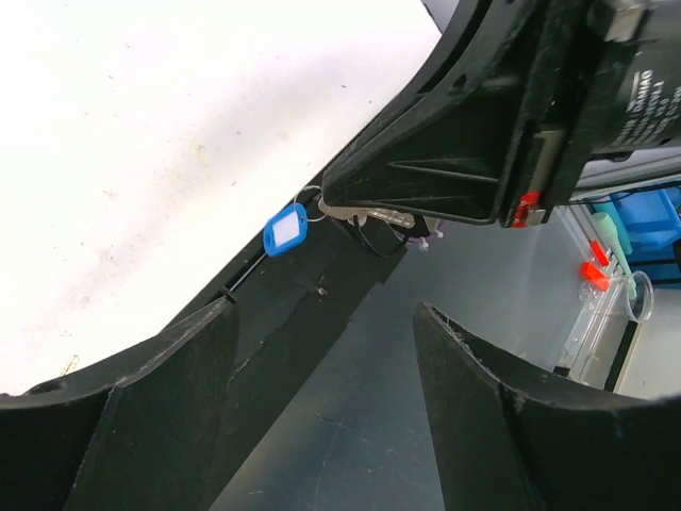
Measured along the approach axis, the fingertips are short of the blue tag by 7 centimeters.
To line up with the blue tag, the gripper must shift left.
